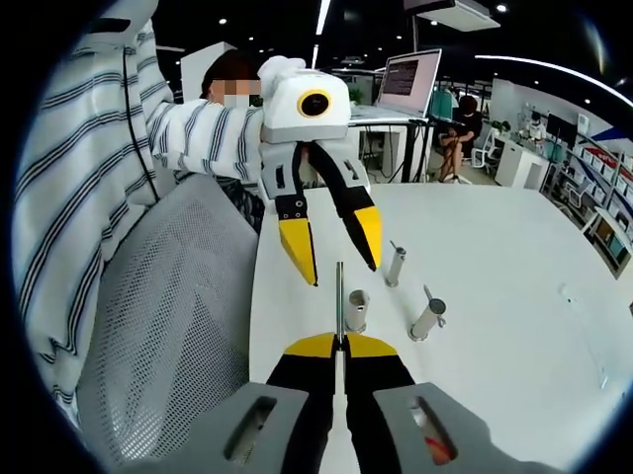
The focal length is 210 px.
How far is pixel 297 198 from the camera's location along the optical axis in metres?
0.151

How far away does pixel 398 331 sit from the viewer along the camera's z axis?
227mm

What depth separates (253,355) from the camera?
20.3 centimetres

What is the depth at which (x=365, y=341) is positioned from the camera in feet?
0.323

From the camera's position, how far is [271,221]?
404 millimetres

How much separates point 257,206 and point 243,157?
592mm

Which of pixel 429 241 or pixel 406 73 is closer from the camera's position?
pixel 429 241

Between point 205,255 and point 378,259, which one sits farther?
point 205,255

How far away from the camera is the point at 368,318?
0.243 metres

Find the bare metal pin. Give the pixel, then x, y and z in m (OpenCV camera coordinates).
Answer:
[356, 309], at (0.025, 0.064, 0.191)

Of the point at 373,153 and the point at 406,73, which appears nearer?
the point at 406,73

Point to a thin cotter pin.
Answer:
[338, 295]

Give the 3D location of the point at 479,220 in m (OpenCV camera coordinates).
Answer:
(0.353, -0.050, 0.403)

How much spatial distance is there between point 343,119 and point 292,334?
0.234 meters

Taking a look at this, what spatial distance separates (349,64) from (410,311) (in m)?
5.481

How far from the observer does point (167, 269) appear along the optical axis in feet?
0.615

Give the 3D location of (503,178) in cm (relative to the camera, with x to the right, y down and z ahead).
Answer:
(265.7, -97.2, 226.7)

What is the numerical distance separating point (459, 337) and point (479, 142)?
2.563 meters

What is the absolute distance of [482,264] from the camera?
0.986 ft

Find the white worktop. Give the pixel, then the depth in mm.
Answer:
[494, 247], 332 mm
